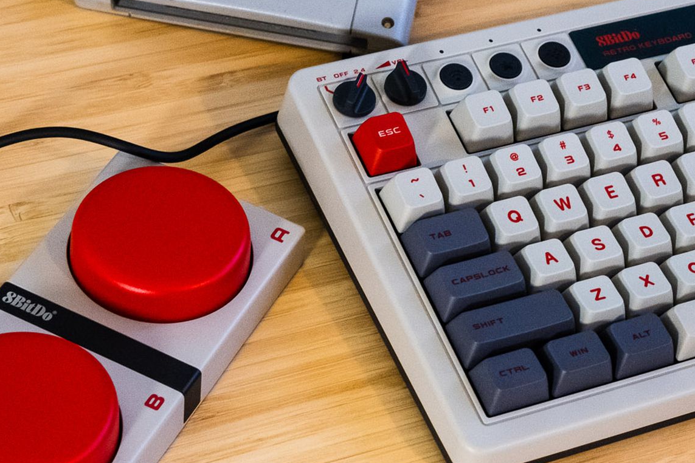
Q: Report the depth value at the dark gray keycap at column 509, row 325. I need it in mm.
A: 678
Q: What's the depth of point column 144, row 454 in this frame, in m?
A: 0.650
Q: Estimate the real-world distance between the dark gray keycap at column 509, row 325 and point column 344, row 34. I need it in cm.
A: 14.8
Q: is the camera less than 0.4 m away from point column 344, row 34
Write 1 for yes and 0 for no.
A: 0
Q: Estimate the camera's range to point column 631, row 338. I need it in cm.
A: 68.5
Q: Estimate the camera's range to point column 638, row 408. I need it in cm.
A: 67.9
